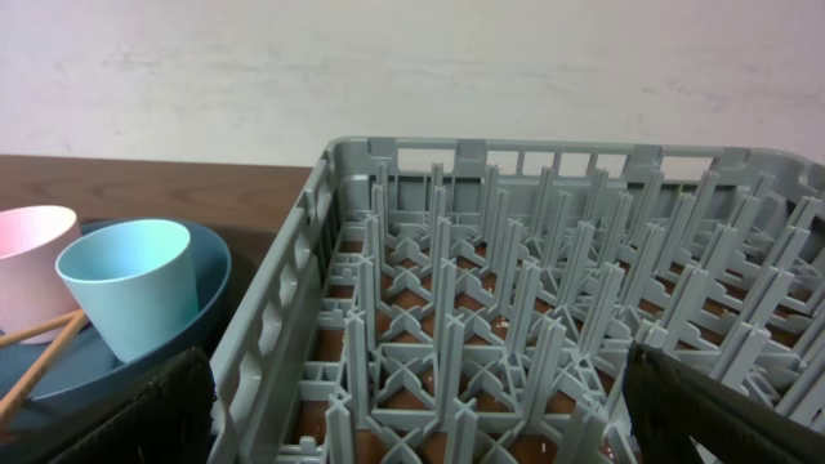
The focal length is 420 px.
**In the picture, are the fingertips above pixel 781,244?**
No.

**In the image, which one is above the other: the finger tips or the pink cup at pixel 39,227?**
In the image, the pink cup at pixel 39,227 is above the finger tips.

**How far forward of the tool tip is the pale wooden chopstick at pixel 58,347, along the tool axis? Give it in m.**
0.124 m or so.

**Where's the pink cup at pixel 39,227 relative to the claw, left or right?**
I'm going with left.

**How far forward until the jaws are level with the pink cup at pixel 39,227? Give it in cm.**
Roughly 21.1 cm ahead of the tips.

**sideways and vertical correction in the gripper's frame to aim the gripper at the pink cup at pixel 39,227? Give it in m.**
In the gripper's frame, pointing the fingers straight at the pink cup at pixel 39,227 calls for a shift of 0.280 m left and 0.057 m down.

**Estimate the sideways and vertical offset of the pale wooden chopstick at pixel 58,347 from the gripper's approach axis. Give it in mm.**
To line the gripper up with the pale wooden chopstick at pixel 58,347 in its own frame, it should move 212 mm left and 97 mm down.

